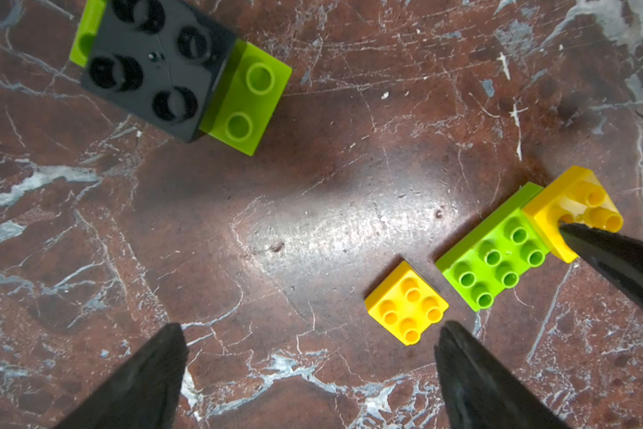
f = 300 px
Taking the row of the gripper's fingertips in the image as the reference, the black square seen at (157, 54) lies above it.
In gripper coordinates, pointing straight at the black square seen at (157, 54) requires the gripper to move up.
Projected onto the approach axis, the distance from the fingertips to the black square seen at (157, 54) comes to 0.020 meters.
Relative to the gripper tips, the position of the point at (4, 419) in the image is lower.
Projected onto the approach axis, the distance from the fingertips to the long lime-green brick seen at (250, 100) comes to 0.038 meters.
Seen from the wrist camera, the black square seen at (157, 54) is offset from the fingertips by 0.040 meters left.
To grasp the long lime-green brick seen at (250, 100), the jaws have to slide left.
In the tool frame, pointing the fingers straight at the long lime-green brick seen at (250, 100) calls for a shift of 0.021 meters left and 0.062 meters up.
